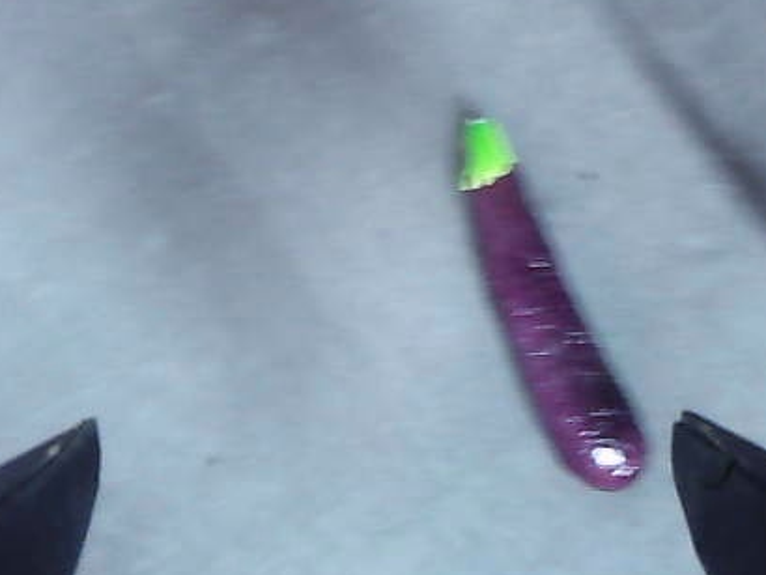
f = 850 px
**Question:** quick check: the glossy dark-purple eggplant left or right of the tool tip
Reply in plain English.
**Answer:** Should be right.

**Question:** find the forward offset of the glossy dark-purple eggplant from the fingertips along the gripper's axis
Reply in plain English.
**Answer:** About 22.0 cm, forward only.

